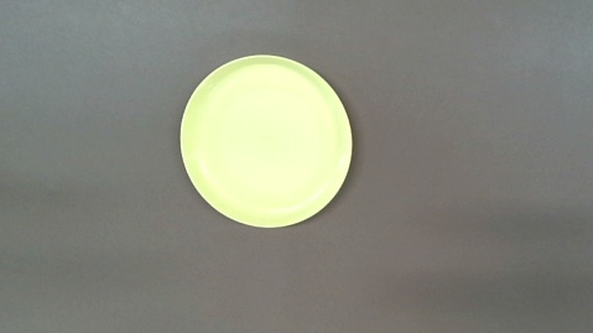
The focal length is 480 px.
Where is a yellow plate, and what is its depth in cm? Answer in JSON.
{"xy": [266, 144], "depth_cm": 53.1}
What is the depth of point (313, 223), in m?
0.556
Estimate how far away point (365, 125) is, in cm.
52.9
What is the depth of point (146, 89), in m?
0.524
